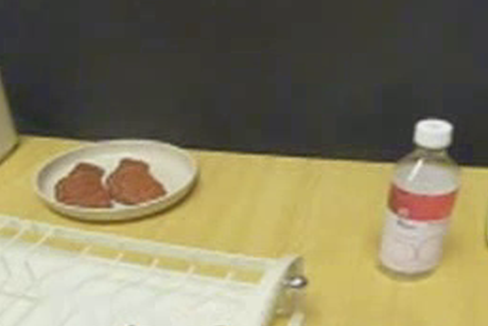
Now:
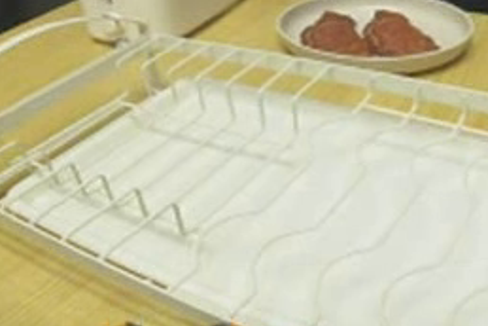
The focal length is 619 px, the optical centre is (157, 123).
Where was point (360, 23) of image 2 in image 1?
[105, 172]
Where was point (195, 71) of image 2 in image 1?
out of view
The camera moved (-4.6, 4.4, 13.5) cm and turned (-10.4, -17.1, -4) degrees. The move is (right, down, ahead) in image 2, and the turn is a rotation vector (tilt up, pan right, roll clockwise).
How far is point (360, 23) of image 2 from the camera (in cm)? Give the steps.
Same point in image 1: (105, 172)
Lens distortion: too large to triangulate
Depth by eye ≈ 65.9 cm
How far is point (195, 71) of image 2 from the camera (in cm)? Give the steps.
Same point in image 1: out of view, so can't triangulate
Depth by eye ≈ 60.6 cm
